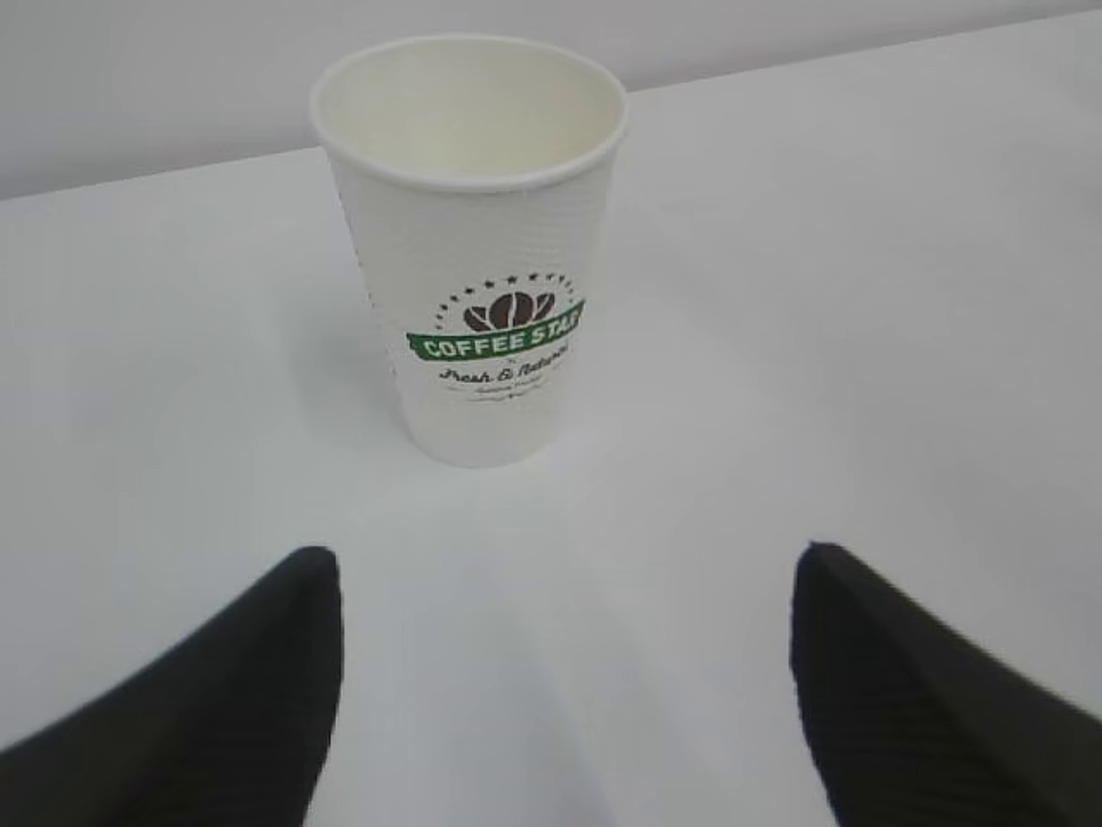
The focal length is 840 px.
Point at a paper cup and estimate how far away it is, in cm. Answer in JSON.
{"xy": [474, 242], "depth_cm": 20.7}
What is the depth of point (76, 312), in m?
0.345
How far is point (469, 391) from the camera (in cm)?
25.6
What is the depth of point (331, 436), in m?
0.300
